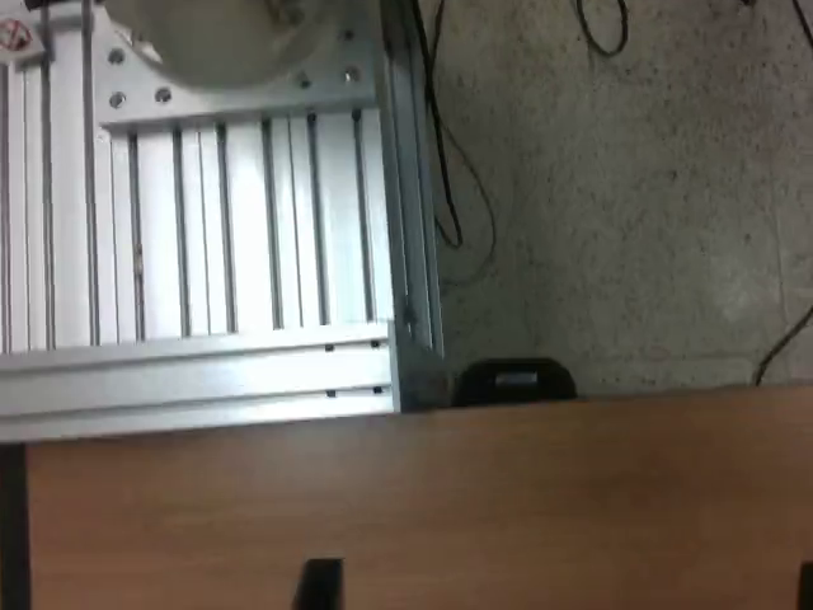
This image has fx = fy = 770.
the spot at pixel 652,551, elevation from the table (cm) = 0.0
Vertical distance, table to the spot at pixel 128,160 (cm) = 5.9
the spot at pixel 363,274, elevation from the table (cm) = 5.8
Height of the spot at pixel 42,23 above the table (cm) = 5.5
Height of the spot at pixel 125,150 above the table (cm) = 5.8
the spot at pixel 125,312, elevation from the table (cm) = 6.4
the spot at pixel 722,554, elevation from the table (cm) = 0.0
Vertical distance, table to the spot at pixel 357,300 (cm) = 5.9
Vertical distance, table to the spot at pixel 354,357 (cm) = 7.4
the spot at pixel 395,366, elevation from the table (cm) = 7.4
